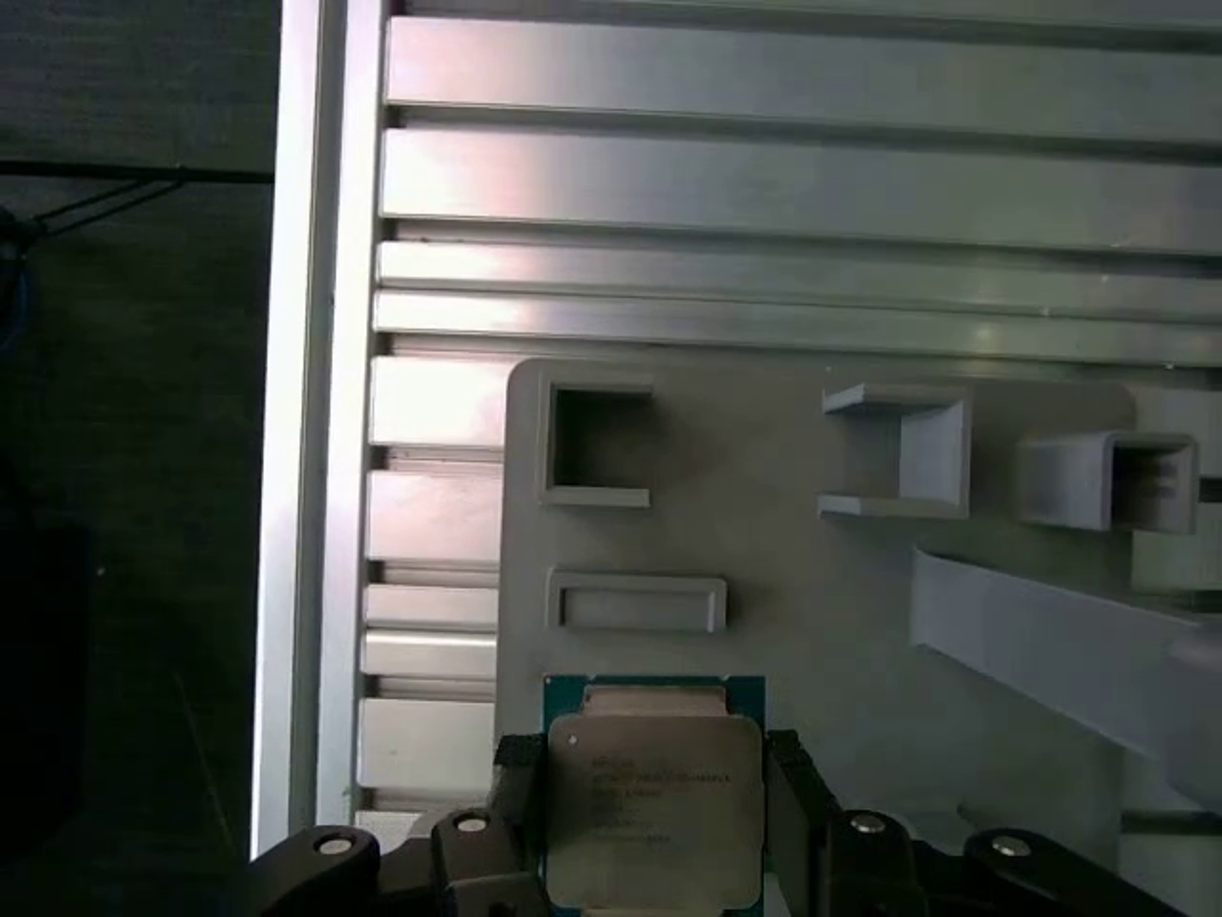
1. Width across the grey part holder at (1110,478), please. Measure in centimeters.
about 2.9cm
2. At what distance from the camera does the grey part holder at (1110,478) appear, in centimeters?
about 22.1cm
